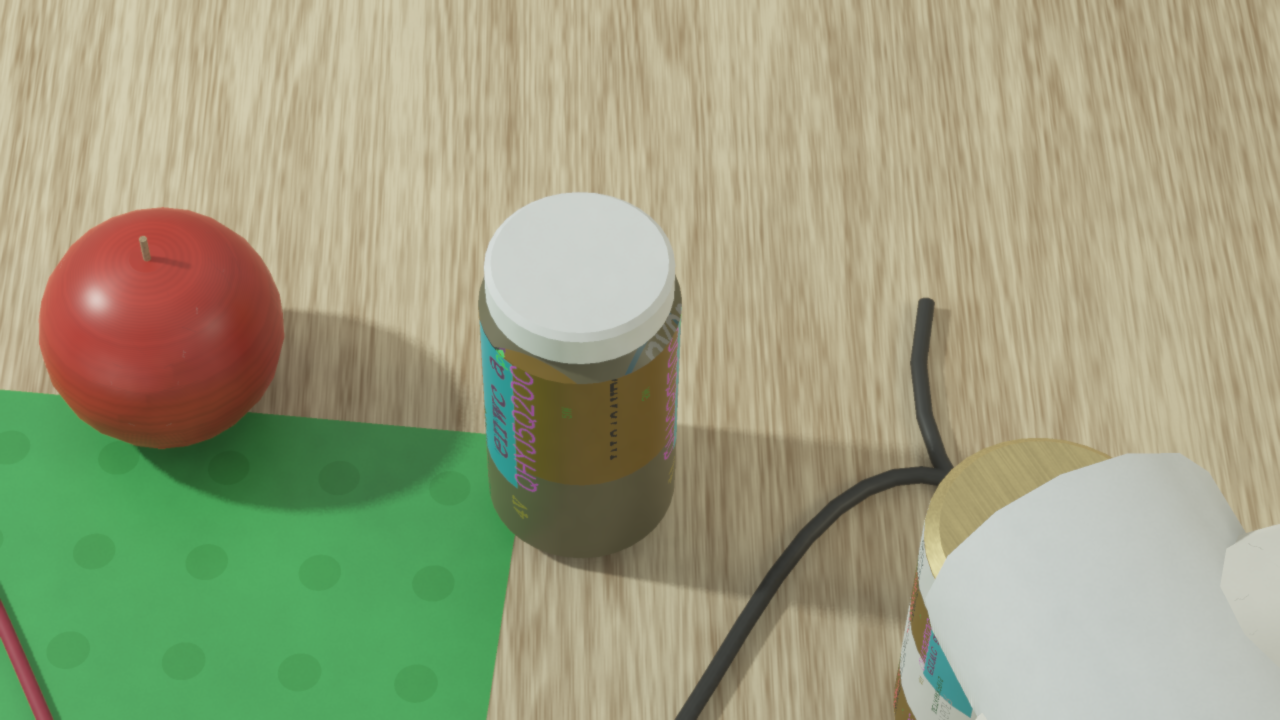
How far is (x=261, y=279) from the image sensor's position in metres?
0.902

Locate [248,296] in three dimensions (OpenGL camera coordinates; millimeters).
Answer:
(-130, 21, -891)

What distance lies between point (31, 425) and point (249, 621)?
11.4 cm

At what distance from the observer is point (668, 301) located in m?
0.820

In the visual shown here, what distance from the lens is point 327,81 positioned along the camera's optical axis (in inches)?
40.67

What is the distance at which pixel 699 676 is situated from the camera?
88.0 centimetres

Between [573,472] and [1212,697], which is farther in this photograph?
[573,472]

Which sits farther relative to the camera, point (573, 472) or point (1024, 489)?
point (573, 472)

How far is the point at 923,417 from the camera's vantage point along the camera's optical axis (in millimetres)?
935

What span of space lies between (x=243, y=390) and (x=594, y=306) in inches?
5.86

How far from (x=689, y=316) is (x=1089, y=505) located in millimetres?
435

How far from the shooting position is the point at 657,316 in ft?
2.675

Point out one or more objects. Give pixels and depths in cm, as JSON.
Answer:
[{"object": "jar", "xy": [580, 373], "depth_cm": 81.8}]

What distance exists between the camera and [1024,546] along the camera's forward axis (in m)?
0.542

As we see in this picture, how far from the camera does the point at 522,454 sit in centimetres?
85.9

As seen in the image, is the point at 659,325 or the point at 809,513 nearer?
the point at 659,325

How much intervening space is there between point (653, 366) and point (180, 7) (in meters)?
0.326

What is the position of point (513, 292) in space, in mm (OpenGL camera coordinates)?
(-38, 21, -814)
